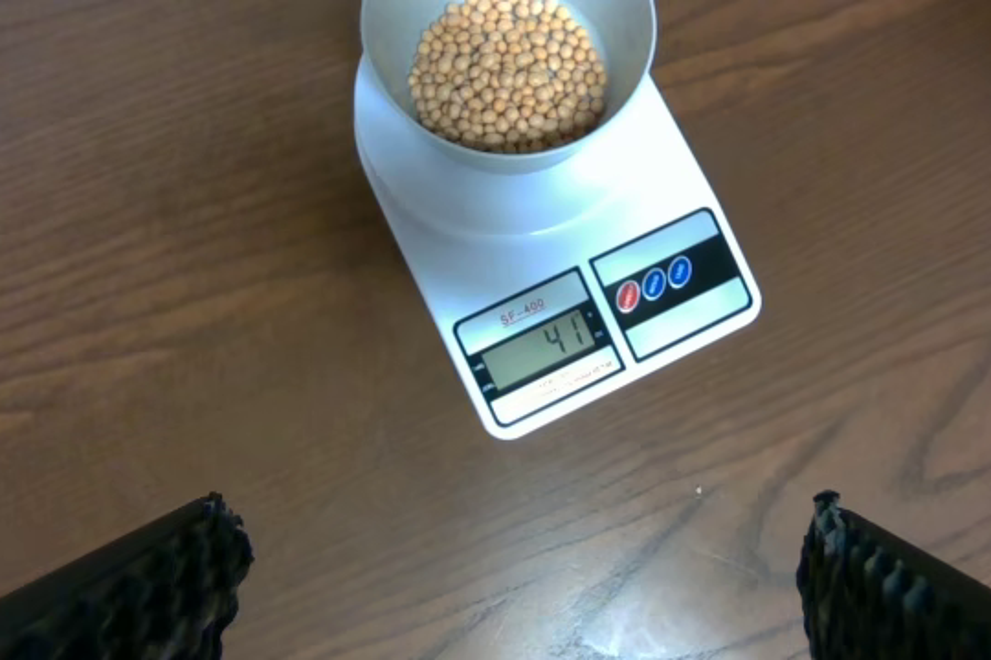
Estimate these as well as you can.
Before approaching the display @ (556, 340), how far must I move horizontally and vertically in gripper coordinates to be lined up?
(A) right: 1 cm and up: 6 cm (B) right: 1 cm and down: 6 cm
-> (B) right: 1 cm and down: 6 cm
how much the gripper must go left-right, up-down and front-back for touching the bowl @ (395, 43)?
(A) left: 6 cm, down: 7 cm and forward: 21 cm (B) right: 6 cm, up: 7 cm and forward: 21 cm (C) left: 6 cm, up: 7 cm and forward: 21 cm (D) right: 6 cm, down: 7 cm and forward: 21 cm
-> (C) left: 6 cm, up: 7 cm and forward: 21 cm
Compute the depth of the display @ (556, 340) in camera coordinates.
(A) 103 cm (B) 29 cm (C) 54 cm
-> (B) 29 cm
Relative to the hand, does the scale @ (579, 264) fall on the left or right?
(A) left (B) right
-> (B) right
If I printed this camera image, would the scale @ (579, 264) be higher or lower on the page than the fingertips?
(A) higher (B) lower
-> (A) higher
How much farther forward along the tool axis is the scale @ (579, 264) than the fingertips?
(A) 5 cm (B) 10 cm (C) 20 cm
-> (C) 20 cm
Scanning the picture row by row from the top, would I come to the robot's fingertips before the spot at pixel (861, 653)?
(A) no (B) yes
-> (B) yes
